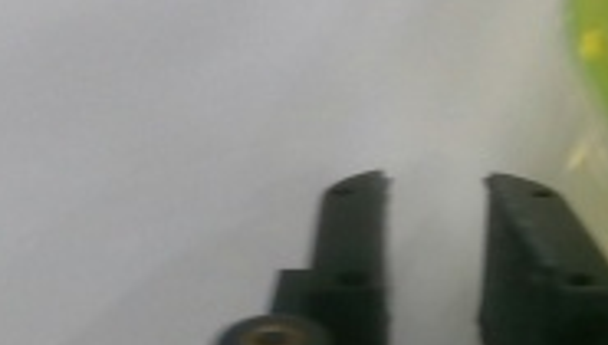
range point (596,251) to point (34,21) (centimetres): 11.2
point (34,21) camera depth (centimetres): 14.4
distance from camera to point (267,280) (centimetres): 12.1
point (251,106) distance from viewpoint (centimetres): 13.8
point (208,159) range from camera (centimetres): 13.2
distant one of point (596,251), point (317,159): point (317,159)
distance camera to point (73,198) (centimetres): 12.7
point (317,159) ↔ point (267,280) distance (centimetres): 2.5
